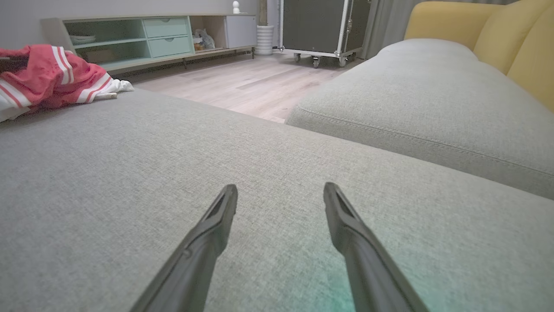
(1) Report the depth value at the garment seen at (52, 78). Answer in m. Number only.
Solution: 0.261
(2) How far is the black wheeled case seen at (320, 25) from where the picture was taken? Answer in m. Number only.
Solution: 2.166
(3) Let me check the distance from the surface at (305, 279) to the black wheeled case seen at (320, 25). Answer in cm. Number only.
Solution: 262.7
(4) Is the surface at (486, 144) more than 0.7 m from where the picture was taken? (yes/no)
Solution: No
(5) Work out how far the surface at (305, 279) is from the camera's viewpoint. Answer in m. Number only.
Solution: 0.102
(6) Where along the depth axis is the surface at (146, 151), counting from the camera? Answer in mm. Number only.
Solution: 196
